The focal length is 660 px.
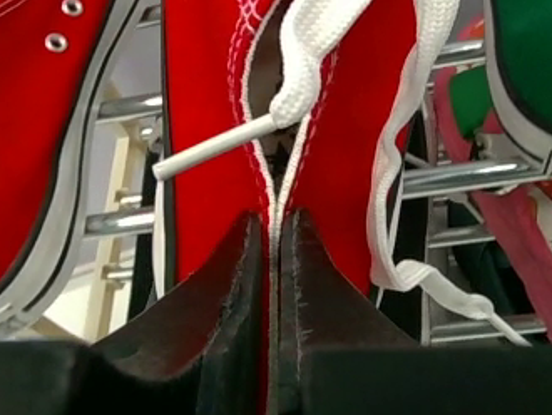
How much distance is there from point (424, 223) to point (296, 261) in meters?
0.265

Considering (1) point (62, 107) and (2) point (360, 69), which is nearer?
(2) point (360, 69)

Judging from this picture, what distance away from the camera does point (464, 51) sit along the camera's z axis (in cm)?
25.8

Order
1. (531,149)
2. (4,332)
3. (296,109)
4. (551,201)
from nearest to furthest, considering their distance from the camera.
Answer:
1. (296,109)
2. (531,149)
3. (4,332)
4. (551,201)

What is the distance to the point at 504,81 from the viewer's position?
211 millimetres

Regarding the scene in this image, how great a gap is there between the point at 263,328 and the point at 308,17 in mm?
56

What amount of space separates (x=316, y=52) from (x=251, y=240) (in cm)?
3.7

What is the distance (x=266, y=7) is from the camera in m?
0.129

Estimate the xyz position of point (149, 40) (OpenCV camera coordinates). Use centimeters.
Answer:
(-8.2, -10.9, 42.6)

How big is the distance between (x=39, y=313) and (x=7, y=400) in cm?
21.7

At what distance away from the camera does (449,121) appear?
0.397 metres

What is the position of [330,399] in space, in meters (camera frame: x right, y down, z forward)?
(0.003, 0.009, 0.033)

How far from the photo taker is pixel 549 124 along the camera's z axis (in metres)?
0.197

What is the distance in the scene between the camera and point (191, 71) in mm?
149

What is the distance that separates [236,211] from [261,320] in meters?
0.046

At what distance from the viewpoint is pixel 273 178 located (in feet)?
0.460

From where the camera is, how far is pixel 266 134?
0.449 feet

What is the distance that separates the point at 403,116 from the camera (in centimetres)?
14.4

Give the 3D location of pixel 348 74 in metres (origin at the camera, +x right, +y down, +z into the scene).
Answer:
(0.015, -0.028, 0.137)

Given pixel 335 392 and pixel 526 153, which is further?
pixel 526 153

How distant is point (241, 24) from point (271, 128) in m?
0.022

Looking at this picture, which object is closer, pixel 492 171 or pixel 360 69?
pixel 360 69

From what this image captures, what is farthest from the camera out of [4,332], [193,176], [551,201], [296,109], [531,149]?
[551,201]
